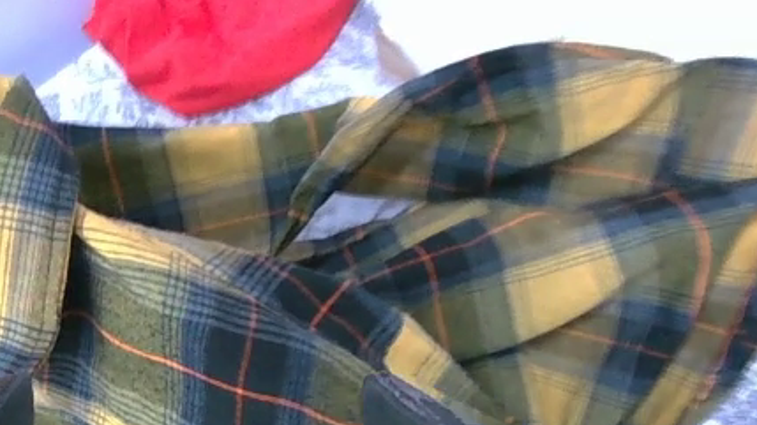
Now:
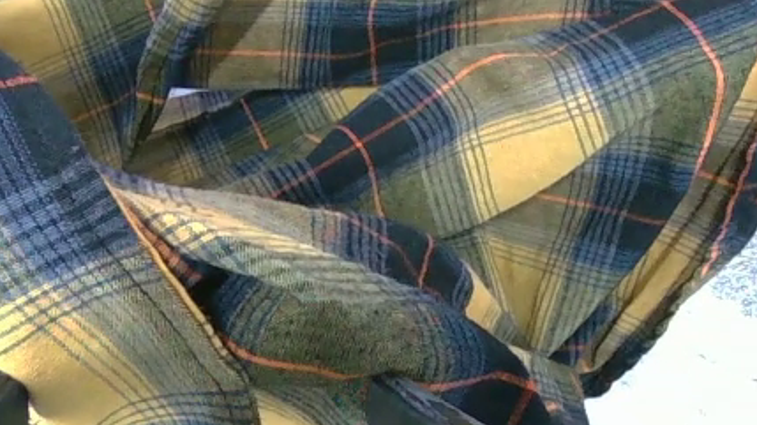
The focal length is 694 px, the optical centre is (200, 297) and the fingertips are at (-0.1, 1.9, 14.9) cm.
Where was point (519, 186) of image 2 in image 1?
[551, 315]
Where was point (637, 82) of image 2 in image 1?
[641, 239]
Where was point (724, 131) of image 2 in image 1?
[717, 290]
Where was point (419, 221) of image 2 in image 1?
[471, 334]
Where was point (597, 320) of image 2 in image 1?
out of view
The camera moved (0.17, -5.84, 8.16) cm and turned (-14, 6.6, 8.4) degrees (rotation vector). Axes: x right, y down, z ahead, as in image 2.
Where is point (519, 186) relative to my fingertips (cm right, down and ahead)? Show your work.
Same point in image 1: (551, 315)
Lens distortion: small
Without the rotation = (551, 315) rotated by (14, -6.6, -8.4) degrees = (452, 101)
Shift in y = 101 − 186 = -85 px
Pixels from centre = 101 − 297 = -196 px
Depth = (focal length × move down − pixels from centre × move ahead) ÷ shift = (694 × (-5.84) − (-196) × 8.16) ÷ (-85) = (-4052.96 − (-1599.36)) ÷ (-85) = -2453.6 ÷ (-85) = 28.9 cm
Right of the camera ≈ 13.4 cm
Down from the camera ≈ -4.7 cm
Offset = (right, down, depth) − fingertips = (13.4, -4.7, 28.9) − (-0.1, 1.9, 14.9) = (13.5, -6.6, 14.0) cm
Between the fingers? no
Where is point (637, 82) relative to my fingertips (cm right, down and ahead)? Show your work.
Same point in image 1: (641, 239)
Lens distortion: small
Without the rotation = (641, 239) rotated by (14, -6.6, -8.4) degrees = (534, 12)
Shift in x = 534 − 637 = -103 px
Pixels from centre = 534 − 200 = 334 px
Depth = (focal length × move right − pixels from centre × move ahead) ÷ shift = (694 × 0.17 − 334 × 8.16) ÷ (-103) = (117.98 − 2725.44) ÷ (-103) = -2607.46 ÷ (-103) = 25.3 cm
Right of the camera ≈ 16.2 cm
Down from the camera ≈ -8.0 cm
Offset = (right, down, depth) − fingertips = (16.2, -8.0, 25.3) − (-0.1, 1.9, 14.9) = (16.3, -9.9, 10.4) cm
Between the fingers? no
